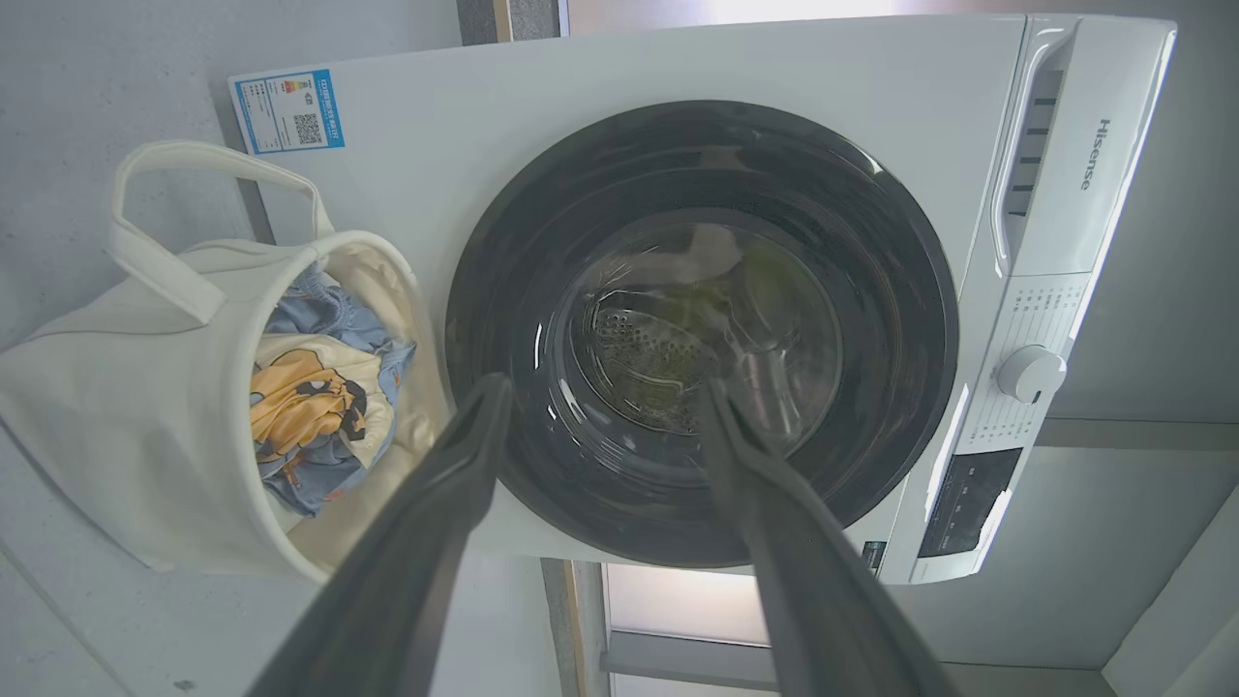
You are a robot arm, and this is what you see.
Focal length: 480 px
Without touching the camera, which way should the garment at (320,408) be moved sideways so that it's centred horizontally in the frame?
right
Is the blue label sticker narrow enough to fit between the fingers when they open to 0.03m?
nope
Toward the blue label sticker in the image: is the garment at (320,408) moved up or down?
up
